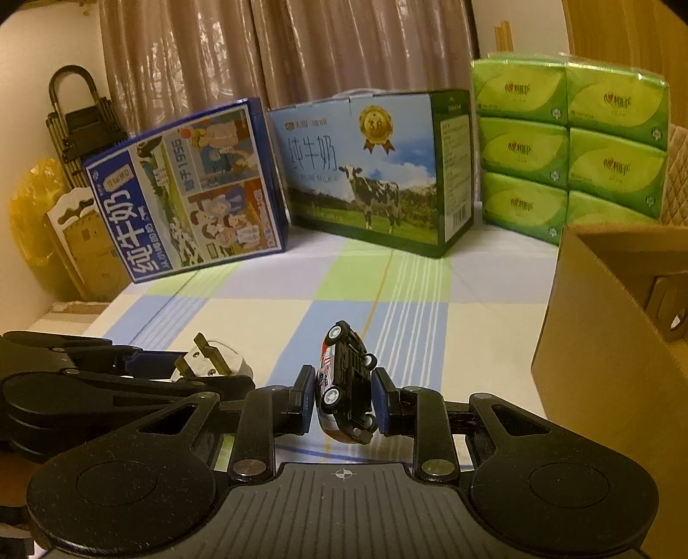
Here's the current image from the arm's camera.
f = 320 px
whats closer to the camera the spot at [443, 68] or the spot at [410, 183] the spot at [410, 183]
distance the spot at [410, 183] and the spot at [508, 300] roughly 16.9 cm
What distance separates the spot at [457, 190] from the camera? roughly 37.0 cm
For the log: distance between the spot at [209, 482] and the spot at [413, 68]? roughly 134.7 cm
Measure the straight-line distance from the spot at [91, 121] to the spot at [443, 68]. roughly 183.0 cm
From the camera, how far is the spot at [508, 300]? roughly 30.2 cm
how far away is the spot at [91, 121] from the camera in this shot roughly 118.7 cm
